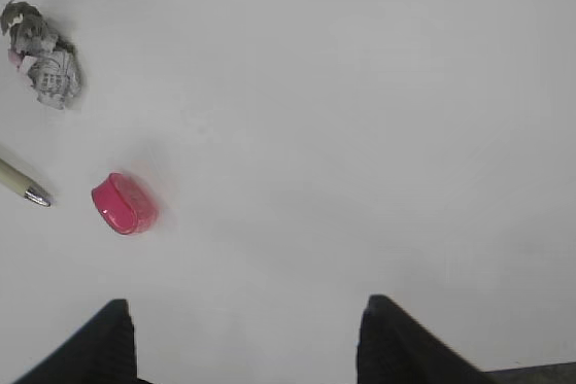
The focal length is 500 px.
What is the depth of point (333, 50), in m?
0.306
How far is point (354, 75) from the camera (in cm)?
30.7
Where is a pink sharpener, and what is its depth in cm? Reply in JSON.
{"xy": [121, 200], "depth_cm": 29.8}
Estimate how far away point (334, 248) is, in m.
0.322
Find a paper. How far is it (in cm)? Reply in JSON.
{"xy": [43, 58], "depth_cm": 31.7}
